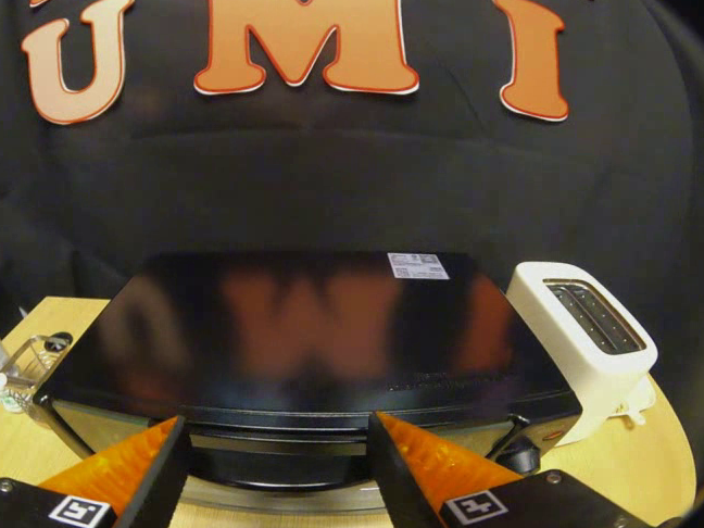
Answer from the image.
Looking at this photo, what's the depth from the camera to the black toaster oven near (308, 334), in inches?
8.1in
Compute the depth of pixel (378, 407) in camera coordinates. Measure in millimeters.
156mm
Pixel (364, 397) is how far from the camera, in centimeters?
16.3cm
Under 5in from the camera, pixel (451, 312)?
No
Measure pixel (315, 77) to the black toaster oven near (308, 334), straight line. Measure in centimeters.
47.4cm
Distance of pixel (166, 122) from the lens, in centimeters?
50.5cm
